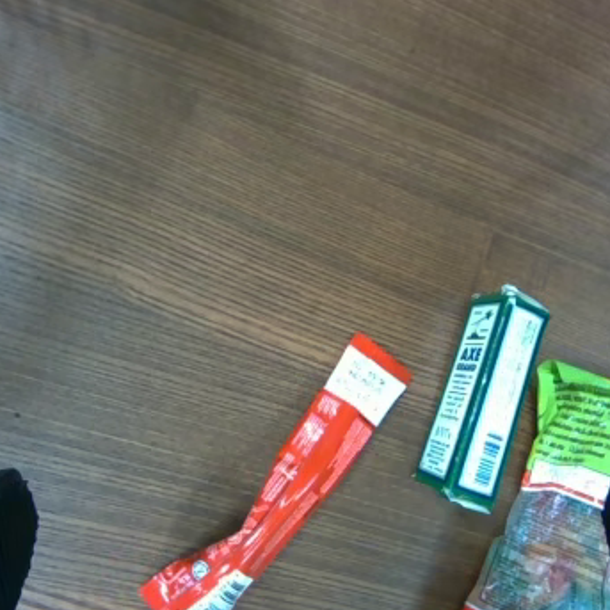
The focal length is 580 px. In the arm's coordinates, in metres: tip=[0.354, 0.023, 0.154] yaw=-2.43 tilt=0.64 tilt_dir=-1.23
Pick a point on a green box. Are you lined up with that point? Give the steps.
Green box: pixel (502, 338)
Where the gripper would land if it went straight down: (221, 422)
Error right in the image ≈ 0.120 m
Error up in the image ≈ 0.038 m
Image right, in the arm's axes = (cos(yaw), sin(yaw)) = (cos(-2.43), sin(-2.43)) = (-0.757, -0.653)
Image up, in the arm's axes = (-sin(yaw), cos(yaw)) = (0.653, -0.757)
Move = error right × image right + error up × image up = 0.120 × (-0.757, -0.653) + 0.038 × (0.653, -0.757) = (-0.066, -0.107) m
New position = tip + move = (0.354, 0.023) + (-0.066, -0.107) = (0.288, -0.084) m
Length of the move = √((-0.066)² + (-0.107)²) = 0.126 m
Lined up (within 0.02 m)? 0.126 ≥ 0.02, so no
